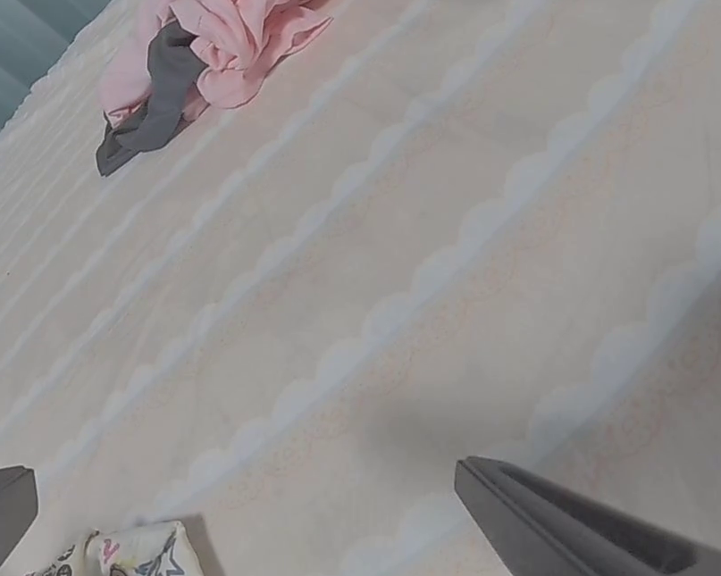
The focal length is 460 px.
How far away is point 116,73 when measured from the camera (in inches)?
15.54

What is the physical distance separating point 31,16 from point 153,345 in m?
1.399

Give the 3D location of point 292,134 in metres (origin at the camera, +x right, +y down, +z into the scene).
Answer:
(-0.042, -0.101, 0.294)

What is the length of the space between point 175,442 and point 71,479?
9.7cm

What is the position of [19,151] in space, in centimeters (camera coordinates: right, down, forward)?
(-64.3, -25.9, 69.9)

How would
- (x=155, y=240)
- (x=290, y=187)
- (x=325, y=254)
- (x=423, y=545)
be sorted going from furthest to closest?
1. (x=155, y=240)
2. (x=290, y=187)
3. (x=325, y=254)
4. (x=423, y=545)

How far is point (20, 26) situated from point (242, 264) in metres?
1.410

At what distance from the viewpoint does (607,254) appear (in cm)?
17.6

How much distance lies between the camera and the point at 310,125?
29.0 cm

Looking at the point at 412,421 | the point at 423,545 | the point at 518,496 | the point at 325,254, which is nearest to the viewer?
the point at 518,496

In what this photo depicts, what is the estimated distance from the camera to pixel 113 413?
0.262 meters

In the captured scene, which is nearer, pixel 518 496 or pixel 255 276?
pixel 518 496

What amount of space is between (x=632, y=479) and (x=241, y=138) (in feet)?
0.996

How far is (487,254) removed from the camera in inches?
7.86

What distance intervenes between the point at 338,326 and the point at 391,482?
0.074 metres

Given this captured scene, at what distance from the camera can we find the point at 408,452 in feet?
0.589

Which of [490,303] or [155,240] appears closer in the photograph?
[490,303]

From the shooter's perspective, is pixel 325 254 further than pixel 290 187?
No

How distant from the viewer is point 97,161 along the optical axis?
421 mm

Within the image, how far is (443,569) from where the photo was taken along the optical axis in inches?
6.10

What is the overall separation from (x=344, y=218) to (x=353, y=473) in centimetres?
12.6

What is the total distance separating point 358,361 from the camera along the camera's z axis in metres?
0.206

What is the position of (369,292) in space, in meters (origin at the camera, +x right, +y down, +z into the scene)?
(0.004, 0.002, 0.218)
